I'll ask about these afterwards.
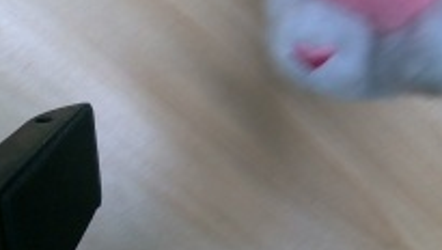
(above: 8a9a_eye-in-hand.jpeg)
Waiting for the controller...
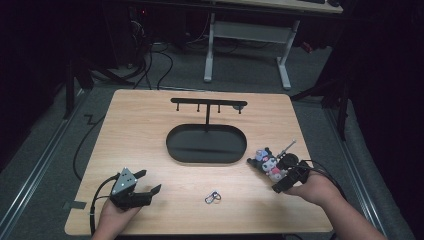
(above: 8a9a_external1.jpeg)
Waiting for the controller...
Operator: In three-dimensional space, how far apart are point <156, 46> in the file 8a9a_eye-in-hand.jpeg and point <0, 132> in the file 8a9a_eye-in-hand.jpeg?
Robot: 0.057 metres.
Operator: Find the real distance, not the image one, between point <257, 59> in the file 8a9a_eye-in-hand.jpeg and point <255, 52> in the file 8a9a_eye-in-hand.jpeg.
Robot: 0.002 metres.
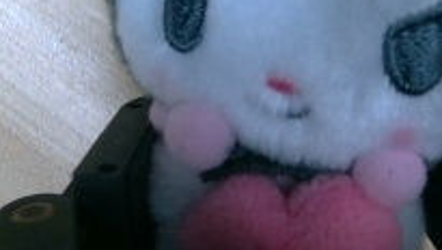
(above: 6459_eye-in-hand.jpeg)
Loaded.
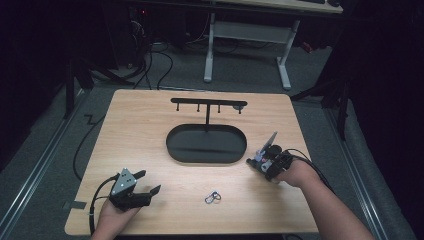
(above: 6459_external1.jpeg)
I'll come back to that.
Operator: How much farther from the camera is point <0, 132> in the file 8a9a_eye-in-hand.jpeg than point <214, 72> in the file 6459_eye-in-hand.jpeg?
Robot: 0.085 metres.
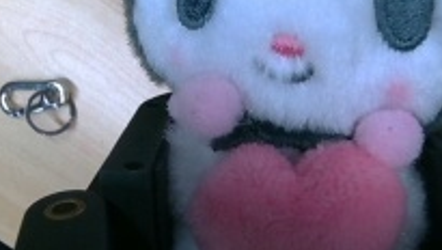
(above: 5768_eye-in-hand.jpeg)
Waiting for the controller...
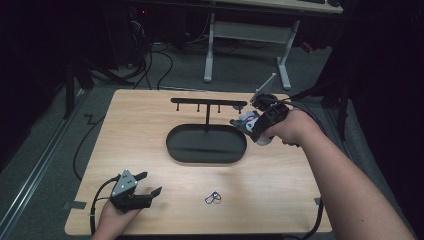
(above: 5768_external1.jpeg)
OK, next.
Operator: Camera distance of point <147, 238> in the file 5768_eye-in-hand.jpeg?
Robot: 0.077 metres.
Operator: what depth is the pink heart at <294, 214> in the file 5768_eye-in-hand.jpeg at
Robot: 0.072 metres.
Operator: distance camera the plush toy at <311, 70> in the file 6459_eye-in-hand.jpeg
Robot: 0.067 metres.
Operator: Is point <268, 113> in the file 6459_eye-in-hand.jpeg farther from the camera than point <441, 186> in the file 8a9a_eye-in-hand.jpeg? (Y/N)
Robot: N.
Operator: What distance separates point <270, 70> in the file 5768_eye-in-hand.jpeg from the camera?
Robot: 0.071 metres.
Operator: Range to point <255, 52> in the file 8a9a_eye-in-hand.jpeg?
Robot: 0.150 metres.
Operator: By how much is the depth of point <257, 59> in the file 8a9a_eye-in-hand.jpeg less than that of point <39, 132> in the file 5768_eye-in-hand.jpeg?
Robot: 0.168 metres.
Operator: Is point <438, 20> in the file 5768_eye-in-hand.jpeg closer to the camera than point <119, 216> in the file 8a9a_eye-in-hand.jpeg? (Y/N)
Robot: Y.
